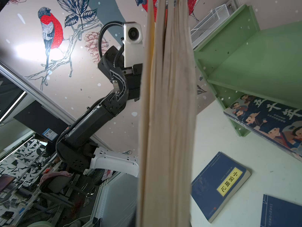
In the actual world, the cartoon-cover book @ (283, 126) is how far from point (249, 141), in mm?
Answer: 206mm
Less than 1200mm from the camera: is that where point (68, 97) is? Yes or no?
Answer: Yes
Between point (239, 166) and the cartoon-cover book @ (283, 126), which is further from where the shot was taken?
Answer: Point (239, 166)
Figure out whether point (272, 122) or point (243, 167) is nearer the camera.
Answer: Point (272, 122)
